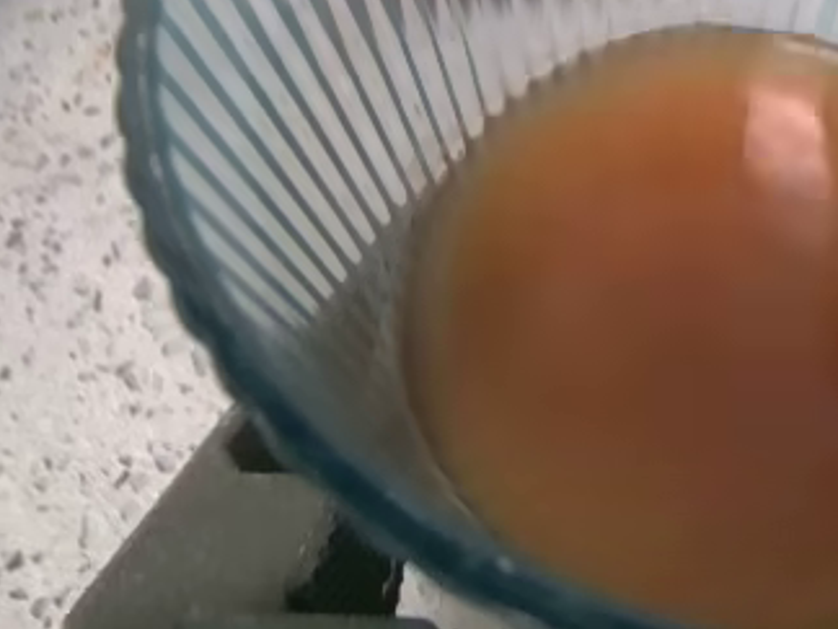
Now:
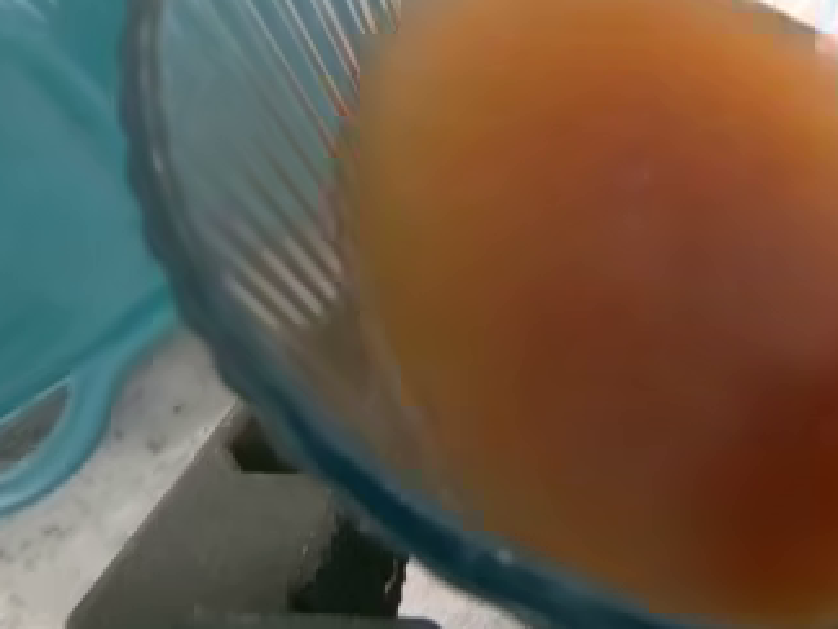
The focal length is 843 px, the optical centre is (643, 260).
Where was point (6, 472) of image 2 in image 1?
out of view
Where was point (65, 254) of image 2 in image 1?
out of view
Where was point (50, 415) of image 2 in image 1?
out of view
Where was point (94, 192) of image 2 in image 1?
out of view
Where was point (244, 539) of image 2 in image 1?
on the gripper
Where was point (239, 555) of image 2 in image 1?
on the gripper
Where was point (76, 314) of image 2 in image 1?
out of view
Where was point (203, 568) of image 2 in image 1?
on the gripper
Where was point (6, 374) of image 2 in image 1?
out of view
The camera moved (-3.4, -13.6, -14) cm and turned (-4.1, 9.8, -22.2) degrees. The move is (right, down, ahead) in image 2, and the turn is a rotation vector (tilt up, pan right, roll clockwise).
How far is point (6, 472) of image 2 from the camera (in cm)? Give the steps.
In image 1: out of view, so can't triangulate
Depth ≈ 18.2 cm
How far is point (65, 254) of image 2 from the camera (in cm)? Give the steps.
In image 1: out of view, so can't triangulate
Depth ≈ 27.0 cm
